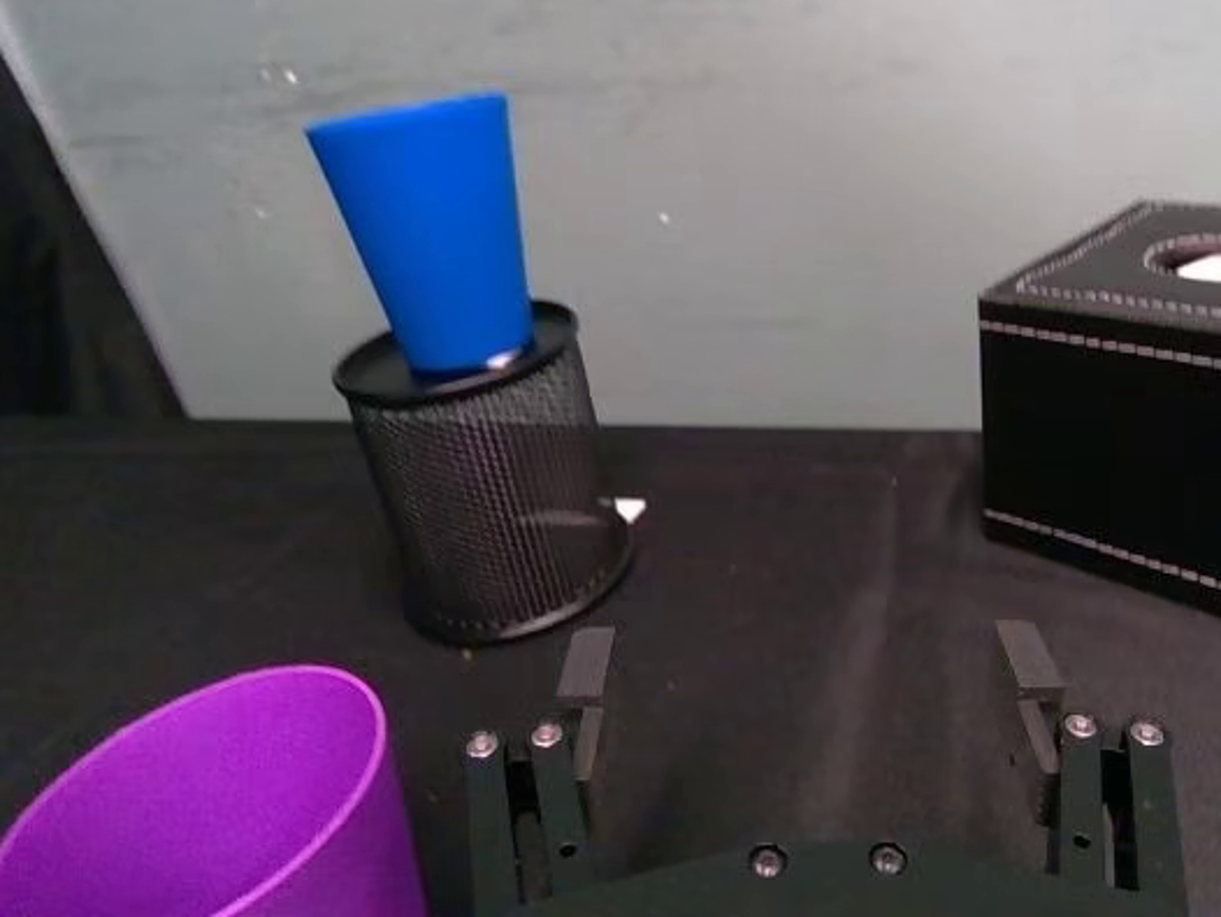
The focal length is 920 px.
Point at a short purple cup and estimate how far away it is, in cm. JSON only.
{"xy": [217, 790], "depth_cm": 19.1}
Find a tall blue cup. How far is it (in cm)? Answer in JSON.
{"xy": [439, 230], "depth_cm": 27.7}
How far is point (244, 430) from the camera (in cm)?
53.3
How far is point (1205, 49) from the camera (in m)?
0.547
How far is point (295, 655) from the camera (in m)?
0.324
